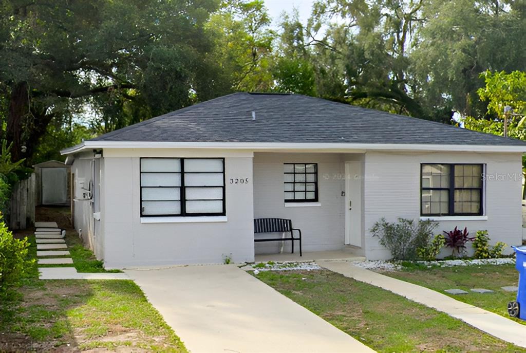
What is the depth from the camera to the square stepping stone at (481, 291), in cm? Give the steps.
Edges: (470, 290), (493, 291)
Actual size across the view ≈ 42.6 cm
Size in the image = sqrt((493 - 470)^2 + (291 - 290)^2) = 23 px
Focal length ≈ 600 px
Distance from the camera = focal length * actual size / size in the image = 600 * 42.6 / 23 = 1111.3 cm
